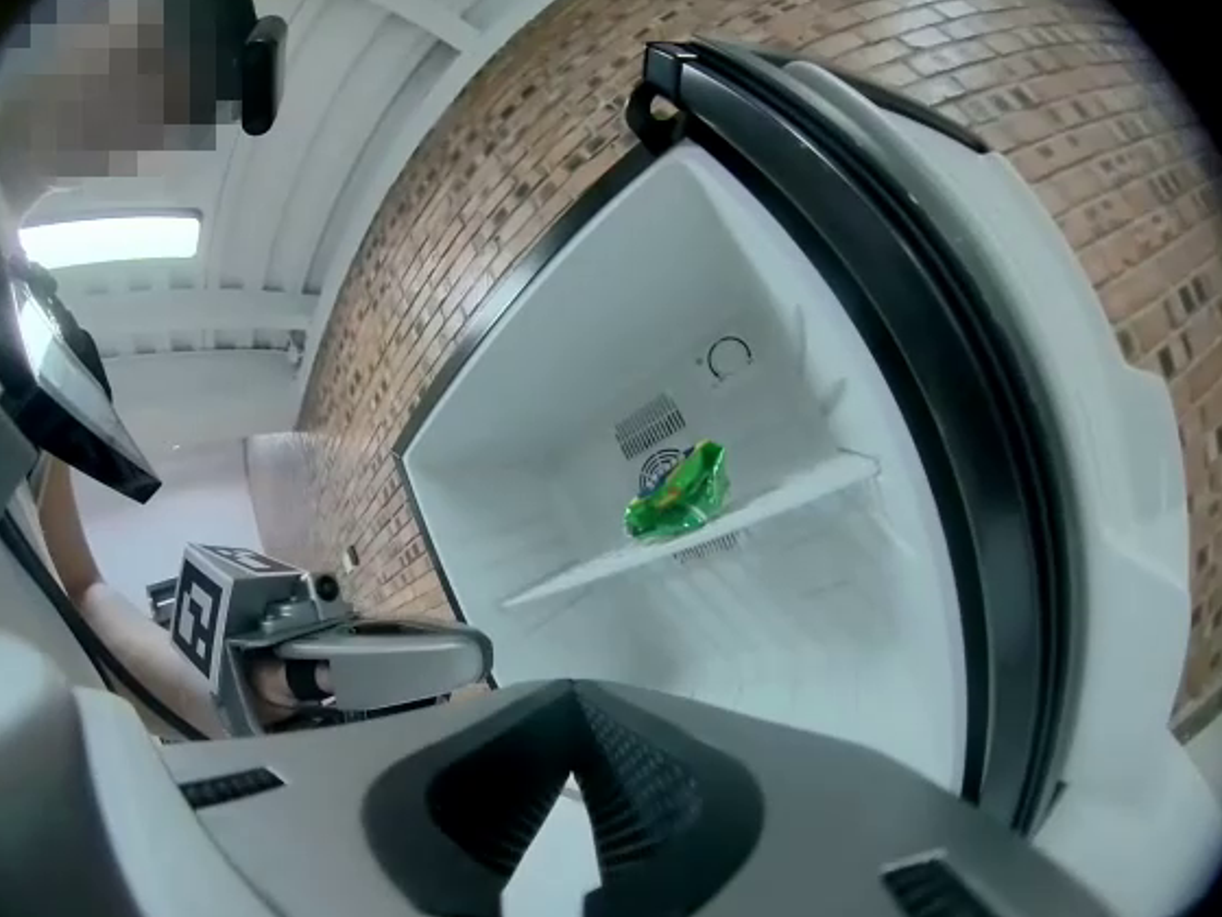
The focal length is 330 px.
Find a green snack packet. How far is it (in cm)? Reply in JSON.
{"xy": [673, 490], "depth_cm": 23.2}
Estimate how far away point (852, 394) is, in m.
0.124
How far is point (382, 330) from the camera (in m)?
0.946
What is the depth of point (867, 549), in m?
0.258
